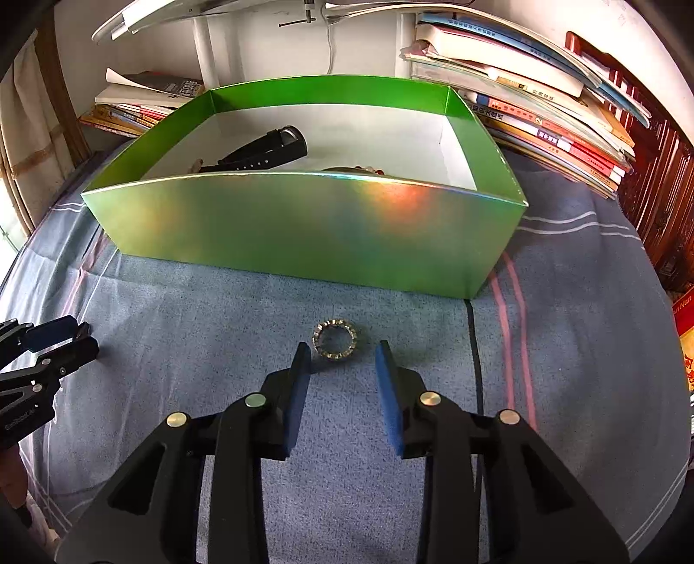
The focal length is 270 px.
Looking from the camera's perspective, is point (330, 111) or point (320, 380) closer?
point (320, 380)

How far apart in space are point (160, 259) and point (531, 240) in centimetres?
28.3

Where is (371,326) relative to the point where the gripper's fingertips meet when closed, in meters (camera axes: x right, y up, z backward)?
(0.014, 0.013, -0.009)

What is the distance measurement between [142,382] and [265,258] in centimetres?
10.8

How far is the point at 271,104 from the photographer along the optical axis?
0.241 metres

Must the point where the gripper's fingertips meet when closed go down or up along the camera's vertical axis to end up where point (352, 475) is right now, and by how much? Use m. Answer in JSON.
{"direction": "down", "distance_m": 0.049}

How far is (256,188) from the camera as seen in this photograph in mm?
102

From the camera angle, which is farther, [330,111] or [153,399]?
[330,111]

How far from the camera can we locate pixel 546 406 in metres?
0.103

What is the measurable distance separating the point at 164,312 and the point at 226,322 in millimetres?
50

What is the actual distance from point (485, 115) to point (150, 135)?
0.343m

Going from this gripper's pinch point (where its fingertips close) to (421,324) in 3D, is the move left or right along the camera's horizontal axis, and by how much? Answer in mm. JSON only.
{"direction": "right", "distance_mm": 41}

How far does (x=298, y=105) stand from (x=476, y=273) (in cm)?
24.9

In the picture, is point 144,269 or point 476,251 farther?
point 144,269

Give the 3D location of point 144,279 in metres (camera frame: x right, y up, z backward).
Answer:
(-0.150, 0.002, -0.160)

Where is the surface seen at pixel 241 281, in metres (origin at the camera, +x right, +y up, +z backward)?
(-0.063, 0.001, -0.156)

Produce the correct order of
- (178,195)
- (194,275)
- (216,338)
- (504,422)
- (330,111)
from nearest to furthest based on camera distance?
1. (504,422)
2. (178,195)
3. (216,338)
4. (194,275)
5. (330,111)

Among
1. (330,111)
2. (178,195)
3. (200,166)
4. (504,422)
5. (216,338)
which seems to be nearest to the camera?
(504,422)

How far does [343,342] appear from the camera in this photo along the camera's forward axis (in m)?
0.133

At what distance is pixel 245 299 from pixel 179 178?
0.256ft

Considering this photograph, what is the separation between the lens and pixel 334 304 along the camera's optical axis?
0.474 ft

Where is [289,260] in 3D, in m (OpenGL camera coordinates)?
(-0.029, 0.012, -0.142)

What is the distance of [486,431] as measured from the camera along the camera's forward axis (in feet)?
0.210

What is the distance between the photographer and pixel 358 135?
255 millimetres

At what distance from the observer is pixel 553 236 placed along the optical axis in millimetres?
168

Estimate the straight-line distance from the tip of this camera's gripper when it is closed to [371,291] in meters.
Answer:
0.040

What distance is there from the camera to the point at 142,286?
157 millimetres
